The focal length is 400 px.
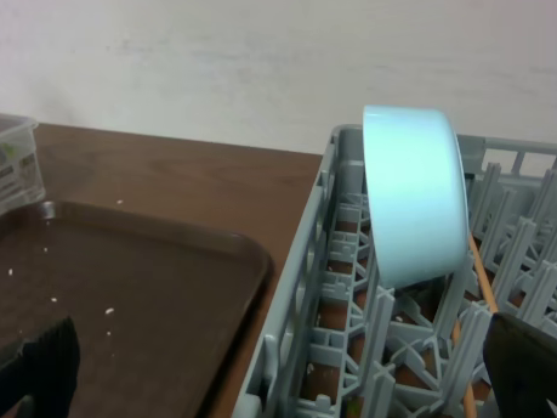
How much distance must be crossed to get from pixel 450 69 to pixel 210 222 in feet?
1.239

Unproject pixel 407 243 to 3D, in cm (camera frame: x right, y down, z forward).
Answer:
(6.6, 1.8, 20.2)

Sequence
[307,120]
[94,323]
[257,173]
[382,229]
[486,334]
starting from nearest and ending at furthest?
1. [486,334]
2. [382,229]
3. [94,323]
4. [257,173]
5. [307,120]

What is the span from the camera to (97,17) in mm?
609

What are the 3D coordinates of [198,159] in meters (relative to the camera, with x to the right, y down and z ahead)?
(-0.122, -0.075, 0.603)

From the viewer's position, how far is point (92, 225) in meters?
0.440

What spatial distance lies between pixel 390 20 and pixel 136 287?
0.449 meters

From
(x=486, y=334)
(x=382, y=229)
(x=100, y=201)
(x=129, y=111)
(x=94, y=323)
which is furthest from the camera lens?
(x=129, y=111)

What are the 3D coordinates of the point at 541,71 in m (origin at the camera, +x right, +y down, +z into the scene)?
(0.341, -0.178, 0.497)

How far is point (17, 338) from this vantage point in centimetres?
30.4

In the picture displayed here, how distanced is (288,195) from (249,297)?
0.198 metres

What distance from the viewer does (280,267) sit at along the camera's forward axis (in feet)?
1.269

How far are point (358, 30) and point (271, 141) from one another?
0.690ft

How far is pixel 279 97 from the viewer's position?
600mm

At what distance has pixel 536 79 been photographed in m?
0.503

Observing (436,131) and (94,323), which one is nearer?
(436,131)

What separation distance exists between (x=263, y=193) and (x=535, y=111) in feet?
1.259

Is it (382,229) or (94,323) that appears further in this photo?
(94,323)

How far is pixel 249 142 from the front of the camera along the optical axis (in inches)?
25.59

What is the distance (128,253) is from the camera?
0.398m

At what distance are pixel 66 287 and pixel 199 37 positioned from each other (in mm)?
406

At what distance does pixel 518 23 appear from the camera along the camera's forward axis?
18.88 inches

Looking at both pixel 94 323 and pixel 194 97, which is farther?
pixel 194 97
